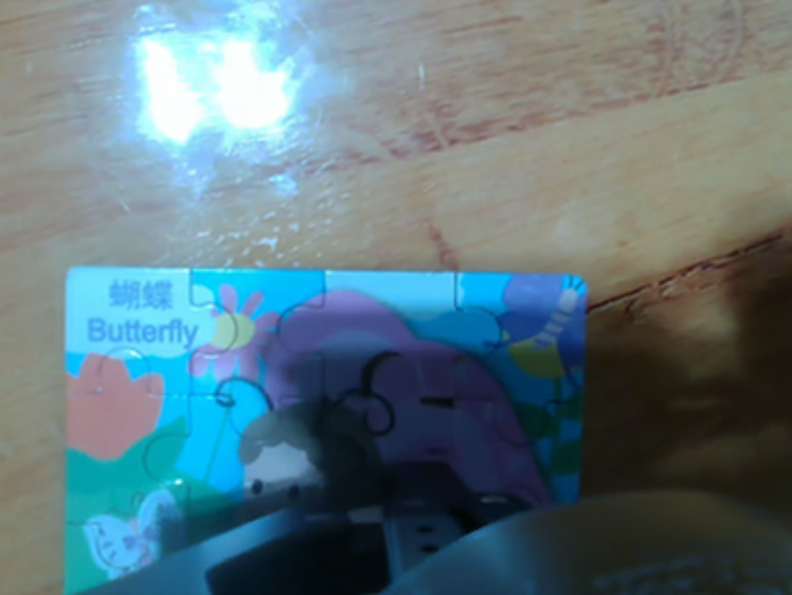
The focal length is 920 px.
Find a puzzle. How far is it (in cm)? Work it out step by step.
Position in the image: (271, 382)
Opposite edges: (68, 430), (581, 430)
Size in the image = 581 - 68 = 513 px
Real size ≈ 12.1 cm
Depth = focal length · real size / size in the image = 920 · 12.1 / 513 = 21.7 cm
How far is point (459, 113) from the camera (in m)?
0.214
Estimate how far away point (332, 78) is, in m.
0.214
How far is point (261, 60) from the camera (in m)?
0.214
